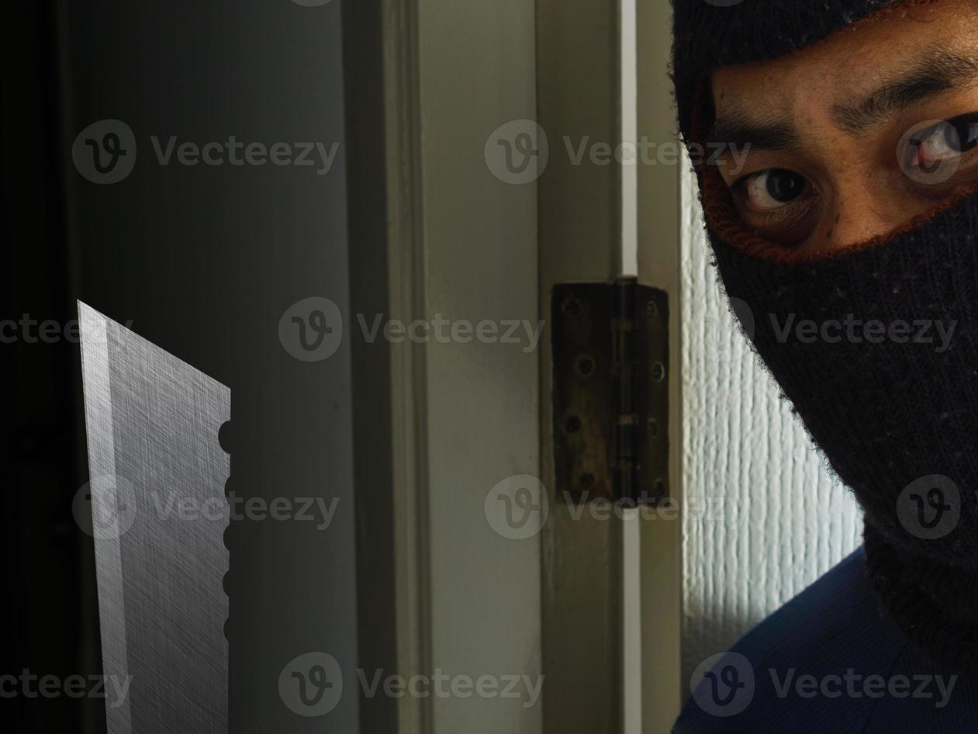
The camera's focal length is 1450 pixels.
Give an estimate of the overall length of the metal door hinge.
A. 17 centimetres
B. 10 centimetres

B.

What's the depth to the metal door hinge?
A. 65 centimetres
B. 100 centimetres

A.

